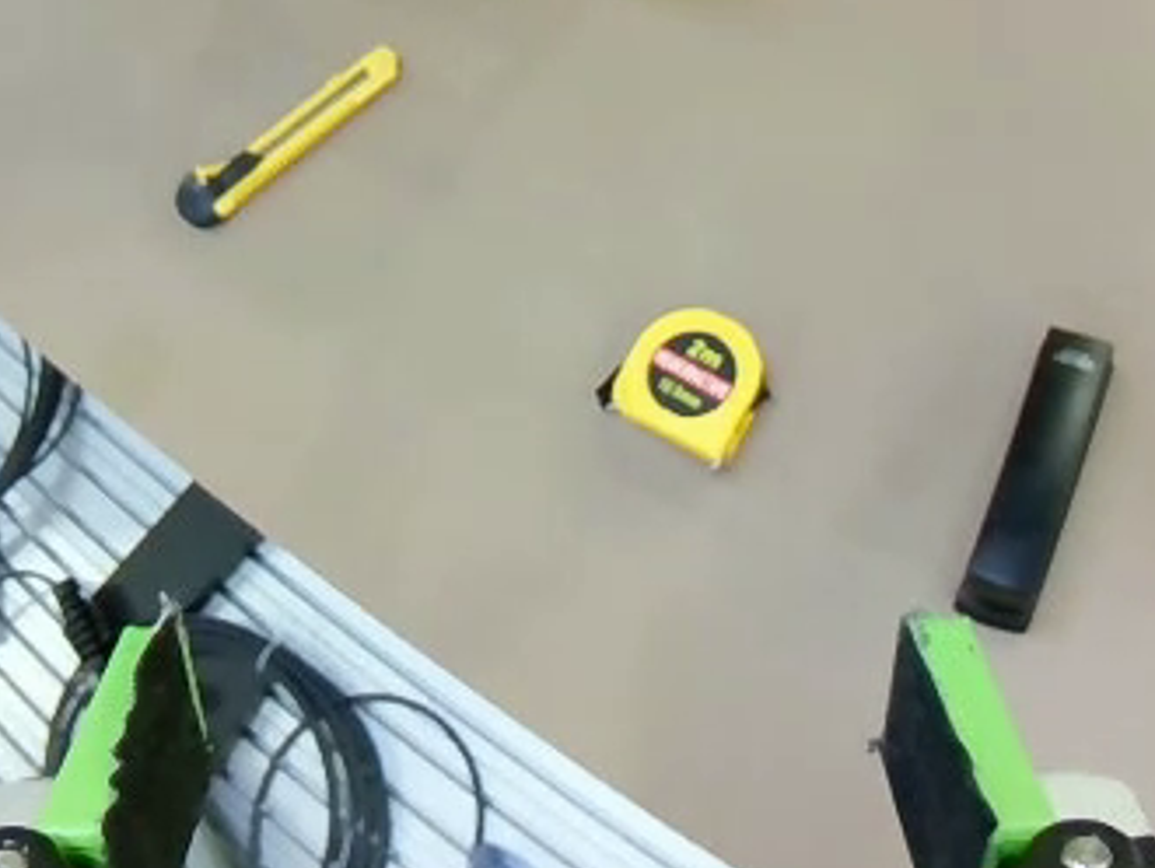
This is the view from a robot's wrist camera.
Could a parallel gripper set to 1.4 in close around the tape measure at (694,379)?
nope

depth from camera for the tape measure at (694,379)
Give it in inches. A rough figure will do.
about 21 in

